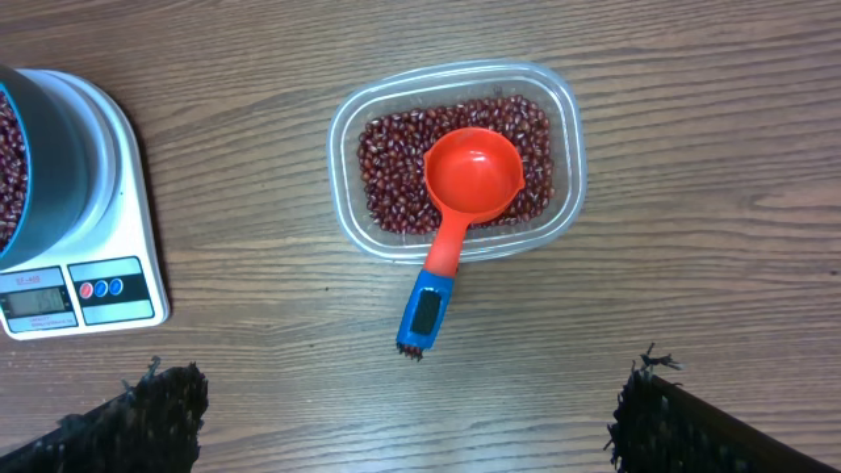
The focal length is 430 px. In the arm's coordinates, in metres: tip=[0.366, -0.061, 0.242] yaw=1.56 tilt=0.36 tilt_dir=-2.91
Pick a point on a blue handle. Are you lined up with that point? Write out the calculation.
Blue handle: at (425, 313)
Going straight down, the gripper lands at: (443, 270)
Error right in the image ≈ -0.011 m
Error up in the image ≈ -0.025 m
Image right, in the arm's axes = (cos(yaw), sin(yaw)) = (cos(1.56), sin(1.56)) = (0.011, 1.000)
Image up, in the arm's axes = (-sin(yaw), cos(yaw)) = (-1.000, 0.011)
Move = error right * image right + error up * image up = -0.011 * (0.011, 1.000) + (-0.025) * (-1.000, 0.011) = (0.025, -0.011) m
New position = tip + move = (0.366, -0.061) + (0.025, -0.011) = (0.391, -0.072) m
Distance to move = sqrt(0.025^2 + (-0.011)^2) = 0.027 m
Lined up (within 0.02 m)? 0.027 >= 0.02, so no
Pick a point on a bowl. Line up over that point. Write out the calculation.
Bowl: at (439, 86)
Going straight down, the gripper lands at: (443, 270)
Error right in the image ≈ -0.004 m
Error up in the image ≈ 0.114 m
Image right, in the arm's axes = (cos(yaw), sin(yaw)) = (cos(1.56), sin(1.56)) = (0.011, 1.000)
Image up, in the arm's axes = (-sin(yaw), cos(yaw)) = (-1.000, 0.011)
Move = error right * image right + error up * image up = -0.004 * (0.011, 1.000) + 0.114 * (-1.000, 0.011) = (-0.114, -0.003) m
New position = tip + move = (0.366, -0.061) + (-0.114, -0.003) = (0.252, -0.064) m
Distance to move = sqrt((-0.114)^2 + (-0.003)^2) = 0.114 m
Lined up already (within 0.02 m)? 0.114 >= 0.02, so no
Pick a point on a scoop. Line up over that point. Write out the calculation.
Scoop: at (475, 164)
Going straight down, the gripper lands at: (443, 270)
Error right in the image ≈ 0.019 m
Error up in the image ≈ 0.066 m
Image right, in the arm's axes = (cos(yaw), sin(yaw)) = (cos(1.56), sin(1.56)) = (0.011, 1.000)
Image up, in the arm's axes = (-sin(yaw), cos(yaw)) = (-1.000, 0.011)
Move = error right * image right + error up * image up = 0.019 * (0.011, 1.000) + 0.066 * (-1.000, 0.011) = (-0.066, 0.020) m
New position = tip + move = (0.366, -0.061) + (-0.066, 0.020) = (0.300, -0.041) m
Distance to move = sqrt((-0.066)^2 + 0.020^2) = 0.069 m
Lined up already (within 0.02 m)? 0.069 >= 0.02, so no
